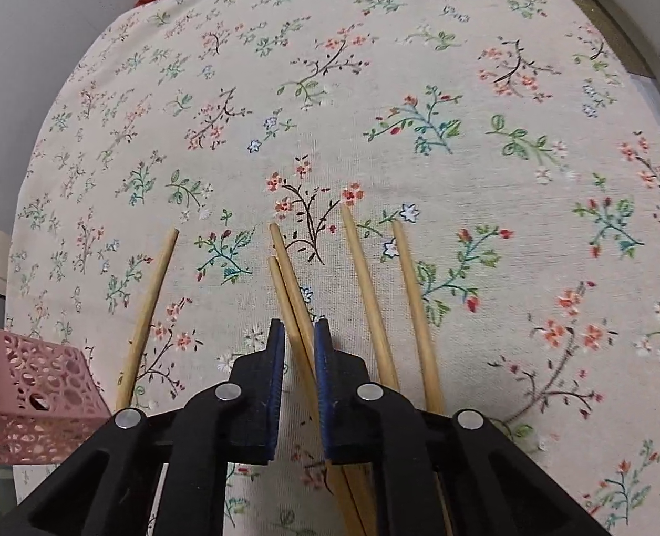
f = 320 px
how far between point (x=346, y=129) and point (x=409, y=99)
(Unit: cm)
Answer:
3.9 centimeters
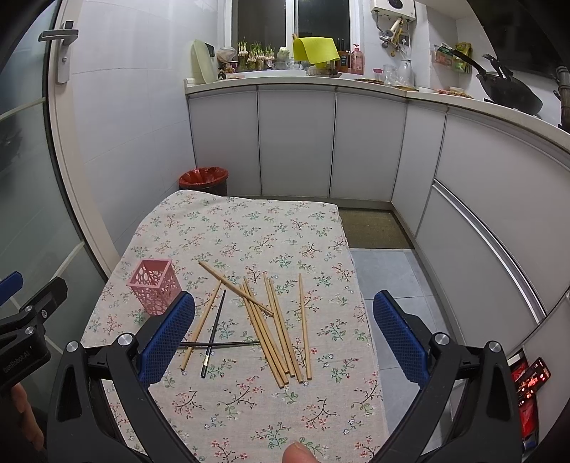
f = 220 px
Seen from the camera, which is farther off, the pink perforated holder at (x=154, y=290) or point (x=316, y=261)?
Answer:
Point (x=316, y=261)
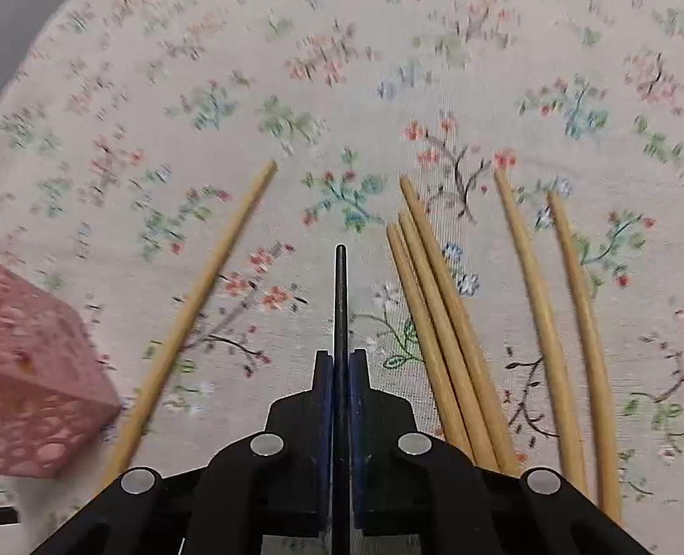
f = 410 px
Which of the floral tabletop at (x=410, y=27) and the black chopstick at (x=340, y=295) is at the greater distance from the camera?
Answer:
The floral tabletop
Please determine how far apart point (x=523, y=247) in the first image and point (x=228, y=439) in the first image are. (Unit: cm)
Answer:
12.9 centimeters
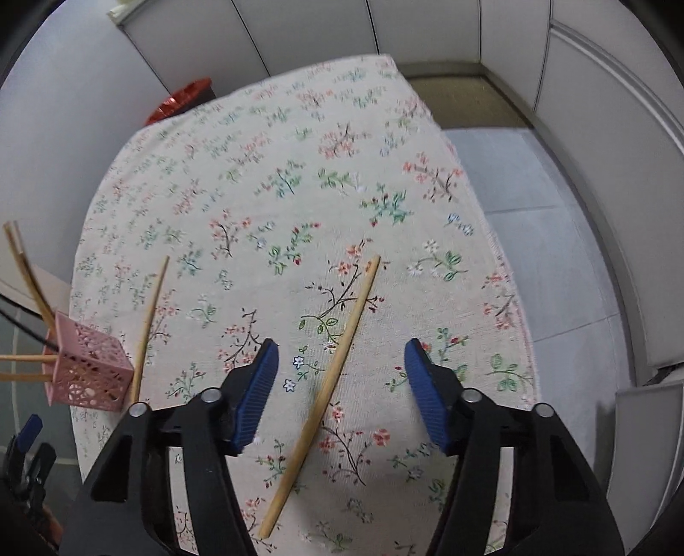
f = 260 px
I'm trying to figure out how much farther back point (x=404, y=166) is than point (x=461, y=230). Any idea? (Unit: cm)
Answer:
3.6 centimeters
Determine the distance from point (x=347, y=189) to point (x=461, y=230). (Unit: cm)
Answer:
10.2 centimeters
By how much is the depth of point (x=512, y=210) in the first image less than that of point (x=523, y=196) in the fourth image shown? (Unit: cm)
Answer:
38.0 centimeters
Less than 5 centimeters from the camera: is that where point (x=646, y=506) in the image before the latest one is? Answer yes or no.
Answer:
No
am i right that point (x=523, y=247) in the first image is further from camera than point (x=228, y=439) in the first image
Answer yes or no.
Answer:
Yes
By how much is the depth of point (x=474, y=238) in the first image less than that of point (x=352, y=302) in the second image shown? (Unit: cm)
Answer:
27.9 centimeters
